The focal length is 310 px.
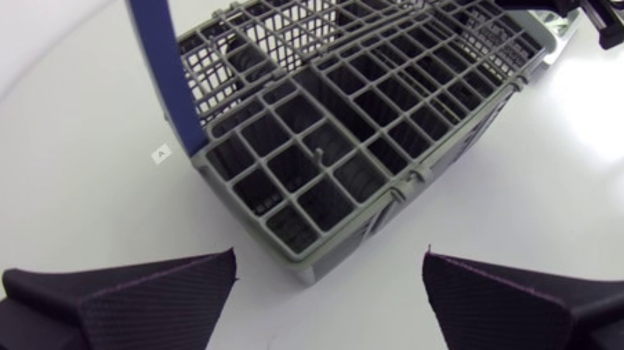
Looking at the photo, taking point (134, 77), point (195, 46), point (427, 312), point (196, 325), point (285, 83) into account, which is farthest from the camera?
point (134, 77)

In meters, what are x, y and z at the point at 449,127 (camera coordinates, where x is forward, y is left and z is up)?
(0.132, -0.062, 0.022)

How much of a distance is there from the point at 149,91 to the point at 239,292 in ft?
0.76

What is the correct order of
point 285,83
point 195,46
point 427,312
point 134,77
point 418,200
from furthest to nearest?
point 134,77, point 418,200, point 427,312, point 195,46, point 285,83

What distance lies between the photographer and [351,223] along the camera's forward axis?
0.378ft

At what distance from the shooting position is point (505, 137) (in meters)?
0.27

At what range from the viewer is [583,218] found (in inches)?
8.90

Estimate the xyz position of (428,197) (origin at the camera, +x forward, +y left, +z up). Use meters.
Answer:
(0.242, -0.095, -0.019)

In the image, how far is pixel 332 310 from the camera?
0.681 feet

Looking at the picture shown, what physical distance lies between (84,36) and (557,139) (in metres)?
0.66

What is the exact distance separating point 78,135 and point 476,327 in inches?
15.21

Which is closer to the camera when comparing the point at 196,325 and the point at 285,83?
the point at 196,325

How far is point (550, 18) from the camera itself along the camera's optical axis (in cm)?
36.4

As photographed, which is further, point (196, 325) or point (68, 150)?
point (68, 150)

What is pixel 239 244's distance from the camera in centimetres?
23.0

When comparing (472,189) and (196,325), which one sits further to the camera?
(472,189)

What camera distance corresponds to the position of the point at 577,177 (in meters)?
0.25

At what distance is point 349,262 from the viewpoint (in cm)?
22.2

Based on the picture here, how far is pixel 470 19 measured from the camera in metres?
0.17

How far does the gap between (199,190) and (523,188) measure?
290 mm

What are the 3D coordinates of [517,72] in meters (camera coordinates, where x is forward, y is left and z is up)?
(0.147, -0.118, 0.061)

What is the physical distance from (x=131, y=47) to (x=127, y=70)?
0.151ft

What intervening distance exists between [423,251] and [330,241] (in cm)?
14.0
